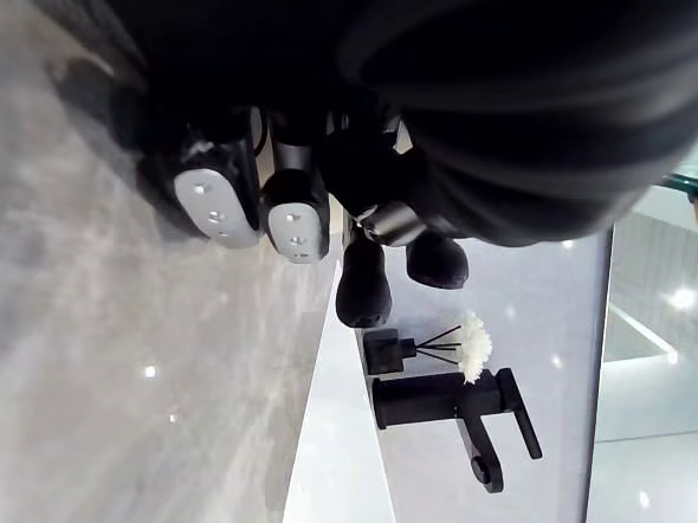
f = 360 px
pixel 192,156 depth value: 0.079 meters.
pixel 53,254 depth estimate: 0.055 meters.
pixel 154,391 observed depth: 0.082 meters.
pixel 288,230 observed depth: 0.099 meters.
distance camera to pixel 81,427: 0.063 meters.
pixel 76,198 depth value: 0.060 meters.
